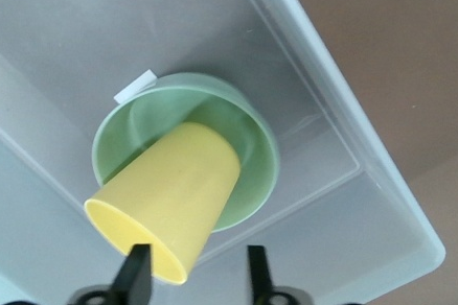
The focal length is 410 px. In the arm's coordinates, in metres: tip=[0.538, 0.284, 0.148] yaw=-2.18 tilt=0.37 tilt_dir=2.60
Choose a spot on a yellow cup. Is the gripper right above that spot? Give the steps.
Yellow cup: pixel (170, 194)
Spot straight below the gripper: (203, 107)
Gap right in the image ≈ -0.018 m
Gap up in the image ≈ -0.019 m
Image right, in the arm's axes = (cos(yaw), sin(yaw)) = (cos(-2.18), sin(-2.18)) = (-0.572, -0.820)
Image up, in the arm's axes = (-sin(yaw), cos(yaw)) = (0.820, -0.572)
Move = gap right * image right + gap up * image up = -0.018 * (-0.572, -0.820) + (-0.019) * (0.820, -0.572) = (-0.005, 0.026) m
Goal = tip + move = (0.538, 0.284) + (-0.005, 0.026) = (0.533, 0.310) m
Distance to move = sqrt((-0.005)^2 + 0.026^2) = 0.026 m
Lined up (within 0.02 m)? 0.026 >= 0.02, so no
